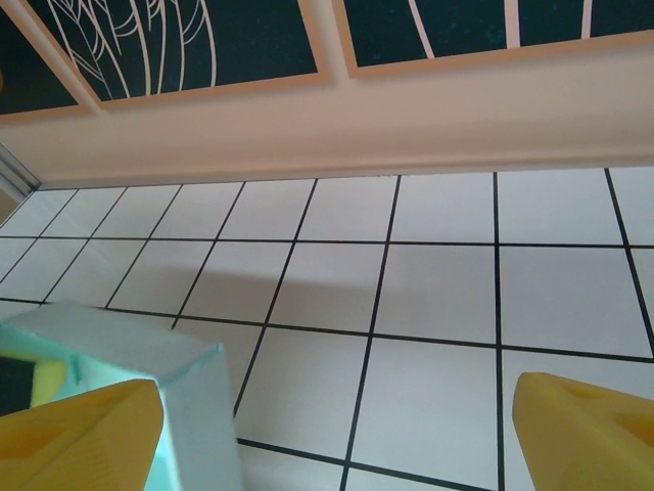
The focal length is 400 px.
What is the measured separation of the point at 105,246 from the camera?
51.4cm

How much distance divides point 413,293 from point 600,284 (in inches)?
5.72

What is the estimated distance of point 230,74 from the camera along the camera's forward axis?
0.448 m

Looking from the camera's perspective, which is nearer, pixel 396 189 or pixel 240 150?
pixel 396 189

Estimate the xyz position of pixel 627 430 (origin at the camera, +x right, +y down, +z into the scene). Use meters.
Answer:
(0.050, 0.030, 0.067)

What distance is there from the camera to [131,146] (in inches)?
22.81

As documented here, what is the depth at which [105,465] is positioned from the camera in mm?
73

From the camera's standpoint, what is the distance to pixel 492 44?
35.8 centimetres

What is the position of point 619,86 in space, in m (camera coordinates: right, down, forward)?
(0.262, -0.146, 0.357)

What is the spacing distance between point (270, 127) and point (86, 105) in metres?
0.263

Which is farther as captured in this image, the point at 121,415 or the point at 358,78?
the point at 358,78

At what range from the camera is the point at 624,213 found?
1.147ft

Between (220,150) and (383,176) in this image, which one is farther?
(220,150)

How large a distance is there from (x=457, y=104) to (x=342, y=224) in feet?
0.551

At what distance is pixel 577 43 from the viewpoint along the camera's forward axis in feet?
1.116

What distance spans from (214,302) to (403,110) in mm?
281

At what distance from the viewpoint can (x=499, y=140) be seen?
1.394 ft
